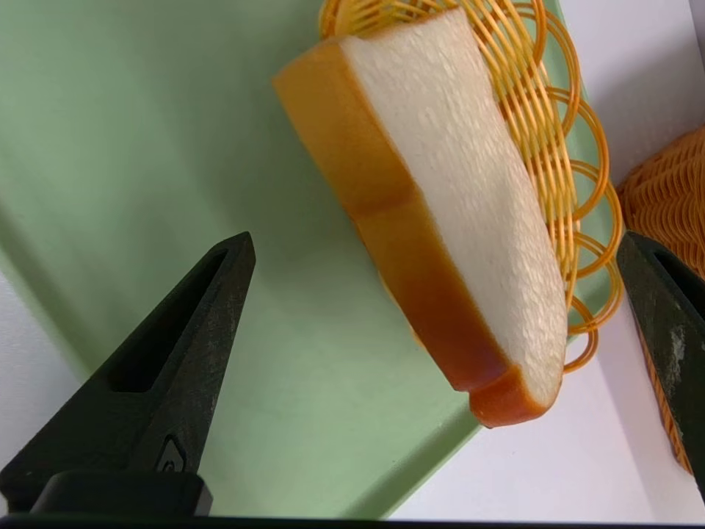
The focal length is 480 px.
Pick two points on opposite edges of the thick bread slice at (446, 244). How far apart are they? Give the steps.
True span ≈ 11.8 cm
Endpoints: (366, 40), (517, 422)
Span in the image = √((517 - 366)² + (422 - 40)²) = 411 px
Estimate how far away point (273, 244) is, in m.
0.185
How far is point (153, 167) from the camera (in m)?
0.162
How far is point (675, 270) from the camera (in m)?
0.100
